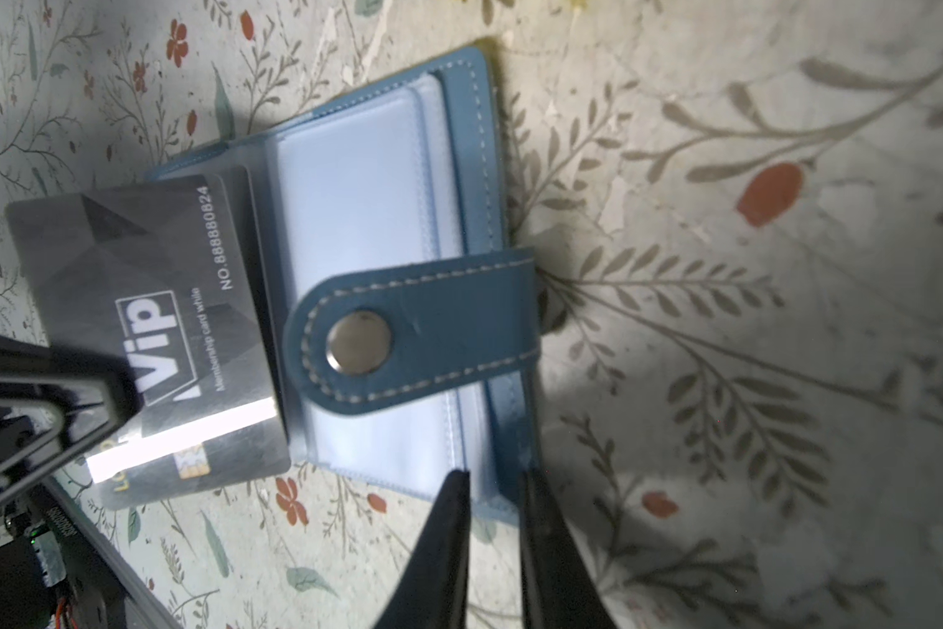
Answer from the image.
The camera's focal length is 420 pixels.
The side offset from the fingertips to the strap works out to 0.005 metres left.
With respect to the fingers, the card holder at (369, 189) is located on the left.
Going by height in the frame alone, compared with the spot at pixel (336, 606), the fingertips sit higher.
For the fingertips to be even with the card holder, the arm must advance 0.041 metres.
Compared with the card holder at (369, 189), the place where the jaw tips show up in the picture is lower.
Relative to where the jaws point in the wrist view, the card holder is 0.054 metres up.
